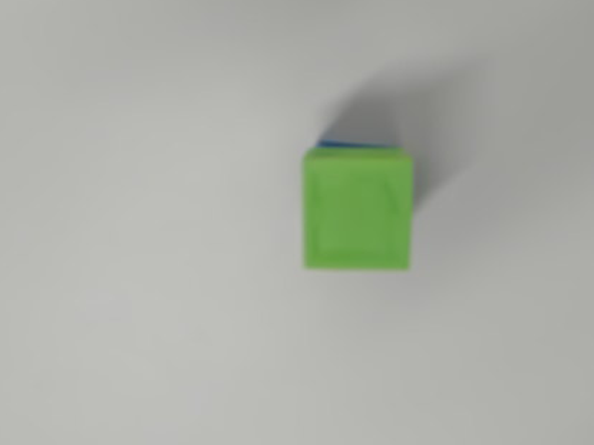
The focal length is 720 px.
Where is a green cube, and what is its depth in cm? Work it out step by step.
Location: (356, 185)
Endpoints: (304, 208), (412, 208)
Size in the image = 412 - 304 = 108 px
Real size ≈ 5.3 cm
Distance = focal length · real size / size in the image = 720 · 5.3 / 108 = 35.3 cm
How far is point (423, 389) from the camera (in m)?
0.496
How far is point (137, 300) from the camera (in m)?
0.480
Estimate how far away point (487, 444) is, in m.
0.508
